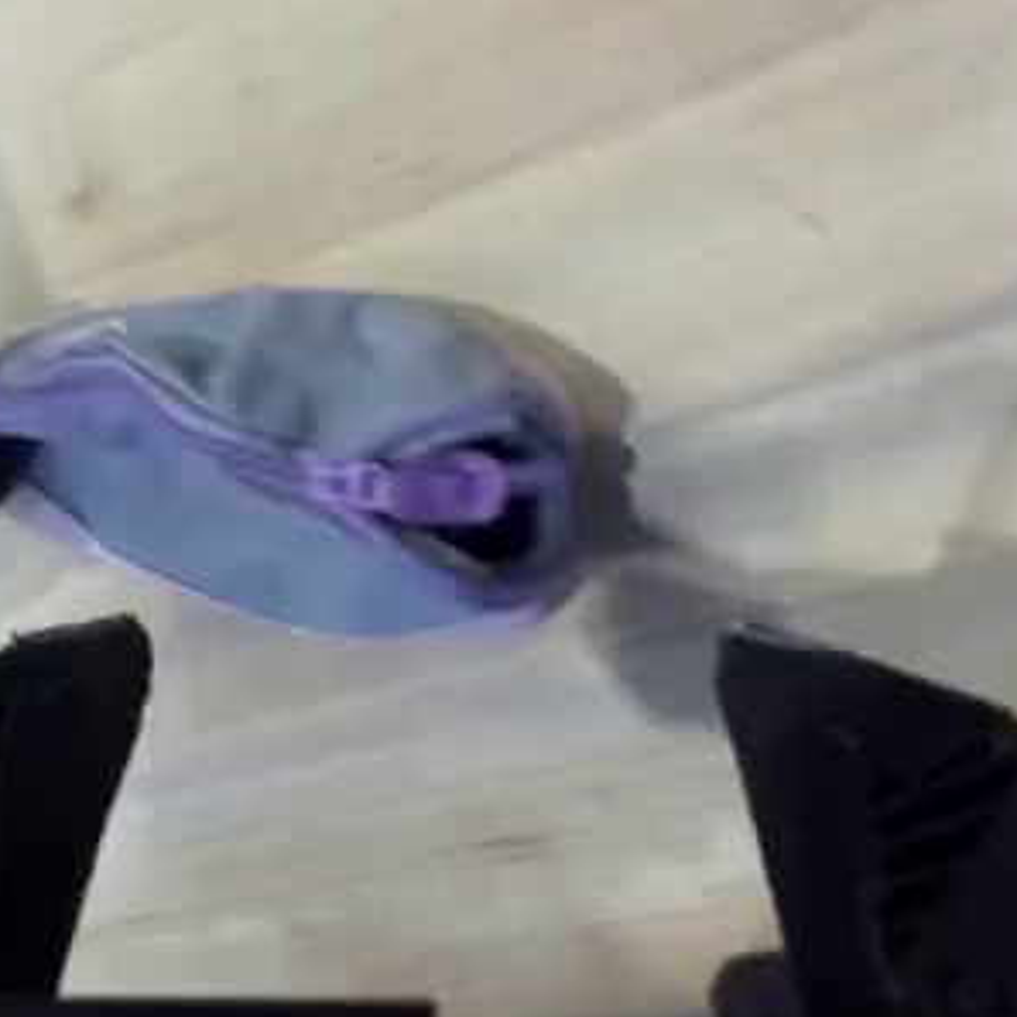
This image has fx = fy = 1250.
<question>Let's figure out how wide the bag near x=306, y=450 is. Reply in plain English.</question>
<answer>95 mm or so.</answer>
